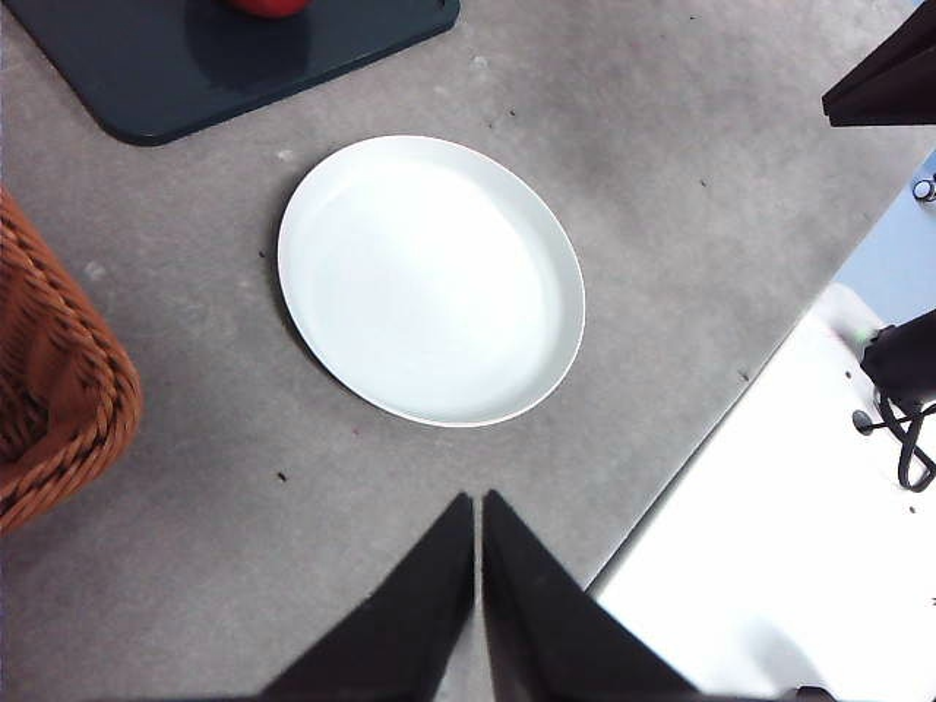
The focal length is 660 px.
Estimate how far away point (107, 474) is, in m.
0.300
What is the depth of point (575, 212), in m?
0.469
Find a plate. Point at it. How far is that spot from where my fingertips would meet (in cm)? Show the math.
Where the fingertips would meet: pixel (484, 511), depth ≈ 12.3 cm
Plate: pixel (432, 280), depth ≈ 39.9 cm
Forward = object depth − fingertip depth = 39.9 − 12.3 = 27.6 cm
Right of the fingertips ≈ -2.9 cm
Down from the fingertips ≈ -7.3 cm
Total distance = √(forward² + right² + down²) = √(27.6² + (-2.9)² + (-7.3)²) = 28.7 cm
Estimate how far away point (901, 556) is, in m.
0.467
